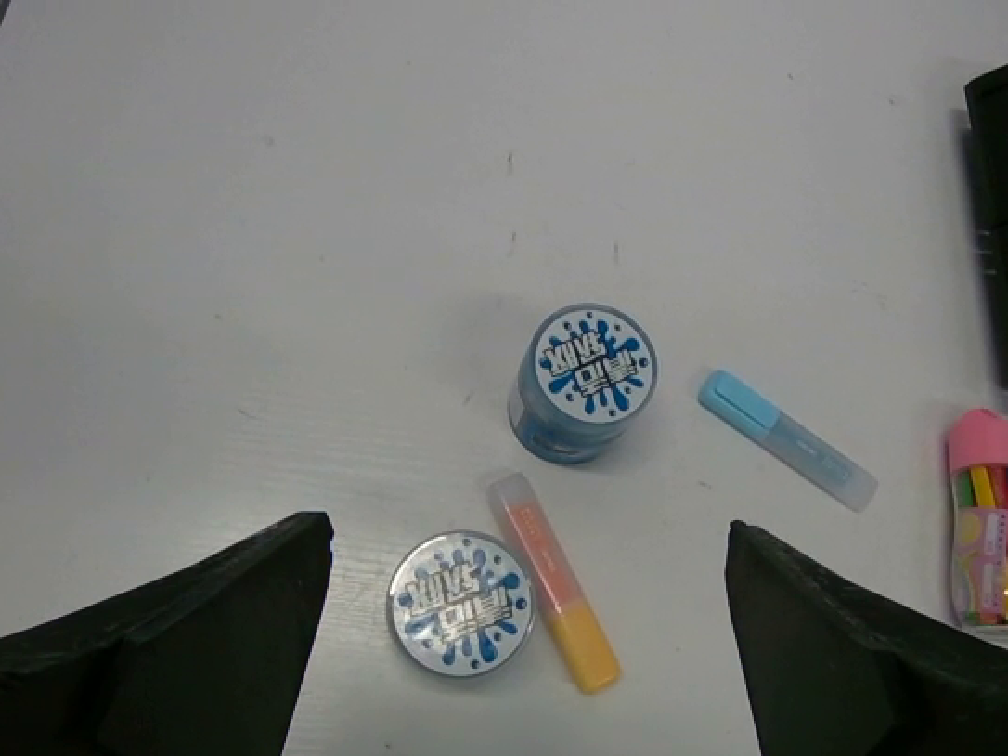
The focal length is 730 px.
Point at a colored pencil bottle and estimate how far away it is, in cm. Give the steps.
Pixel: (1001, 586)
Endpoints: (997, 416), (1001, 633)
Size in pixels = sqrt((1001 - 997)^2 + (633 - 416)^2) = 217 px
Actual size: about 12.6 cm
Distance from the camera = focal length * actual size / size in pixels = 730 * 12.6 / 217 = 42.4 cm
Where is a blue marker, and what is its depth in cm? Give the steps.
Pixel: (724, 394)
Endpoints: (706, 381), (870, 499)
Size in pixels = sqrt((870 - 706)^2 + (499 - 381)^2) = 202 px
Actual size: about 12.1 cm
Distance from the camera = focal length * actual size / size in pixels = 730 * 12.1 / 202 = 43.7 cm
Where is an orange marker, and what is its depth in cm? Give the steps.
Pixel: (576, 630)
Endpoints: (501, 480), (604, 686)
Size in pixels = sqrt((604 - 501)^2 + (686 - 480)^2) = 230 px
Actual size: about 11.6 cm
Distance from the camera = focal length * actual size / size in pixels = 730 * 11.6 / 230 = 36.8 cm
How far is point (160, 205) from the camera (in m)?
0.40
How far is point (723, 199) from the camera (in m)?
0.47
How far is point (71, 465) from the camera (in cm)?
35.4
